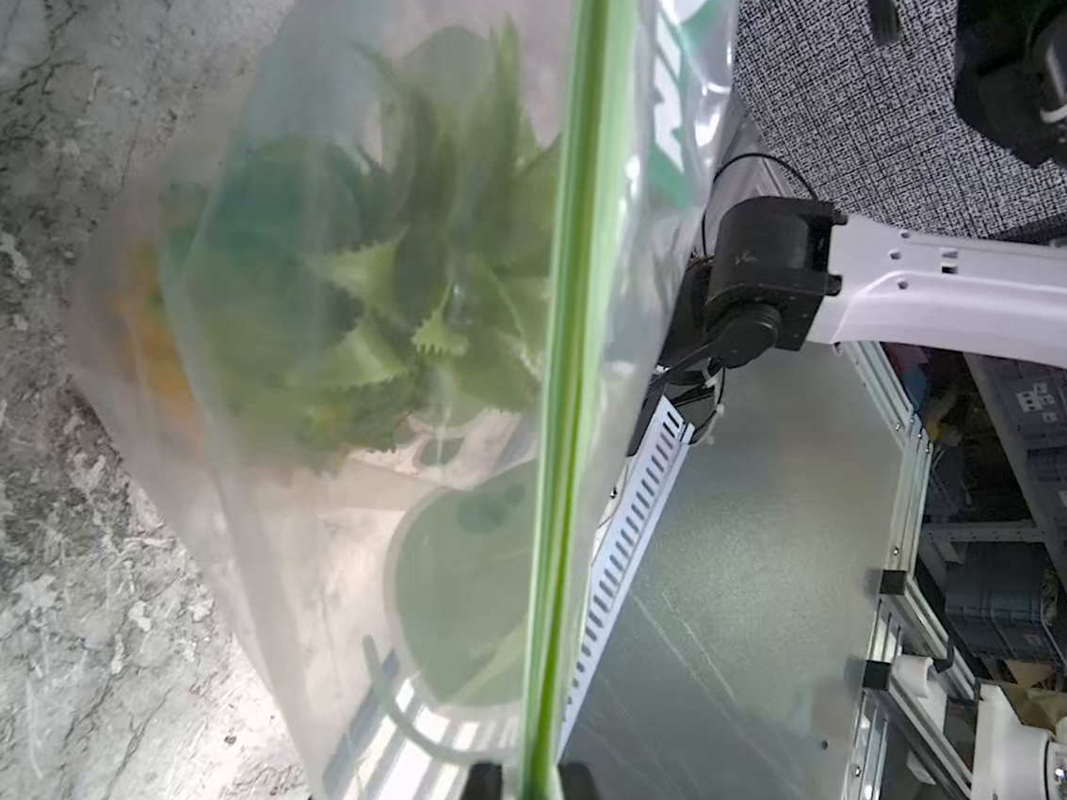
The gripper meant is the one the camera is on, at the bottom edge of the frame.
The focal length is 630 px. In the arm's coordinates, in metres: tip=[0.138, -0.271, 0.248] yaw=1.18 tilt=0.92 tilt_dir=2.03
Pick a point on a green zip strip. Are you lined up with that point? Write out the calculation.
Green zip strip: at (563, 349)
Going straight down, the gripper lands at: (159, 638)
Error right in the image ≈ -0.023 m, after correcting for the viewing angle (in raw pixels, the point is right of the landing spot)
Error up in the image ≈ 0.052 m
Image right, in the arm's axes = (cos(yaw), sin(yaw)) = (cos(1.18), sin(1.18)) = (0.381, 0.925)
Image up, in the arm's axes = (-sin(yaw), cos(yaw)) = (-0.925, 0.381)
Move = error right × image right + error up × image up = -0.023 × (0.381, 0.925) + 0.052 × (-0.925, 0.381) = (-0.057, -0.001) m
New position = tip + move = (0.138, -0.271) + (-0.057, -0.001) = (0.081, -0.272) m
Length of the move = √((-0.057)² + (-0.001)²) = 0.057 m
Lined up (within 0.02 m)? 0.057 ≥ 0.02, so no
